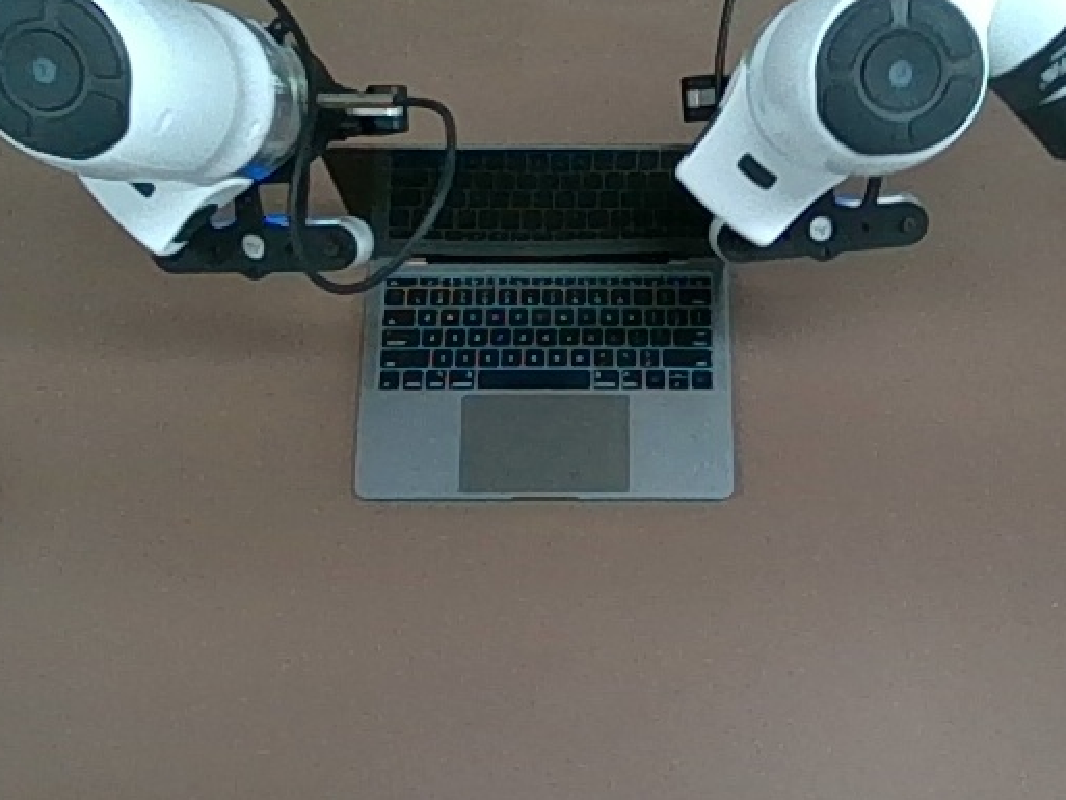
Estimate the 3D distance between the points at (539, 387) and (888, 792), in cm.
41.8
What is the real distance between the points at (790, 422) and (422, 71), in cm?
46.1
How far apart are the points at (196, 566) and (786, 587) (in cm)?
46.7
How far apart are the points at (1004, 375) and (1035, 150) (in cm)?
21.5
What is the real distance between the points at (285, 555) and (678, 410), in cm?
33.6
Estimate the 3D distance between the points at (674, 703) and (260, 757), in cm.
31.7
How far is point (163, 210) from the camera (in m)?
0.704
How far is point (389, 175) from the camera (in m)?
1.168
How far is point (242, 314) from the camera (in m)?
1.142
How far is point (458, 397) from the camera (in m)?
1.105
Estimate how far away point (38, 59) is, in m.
0.543
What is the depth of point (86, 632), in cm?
105.6
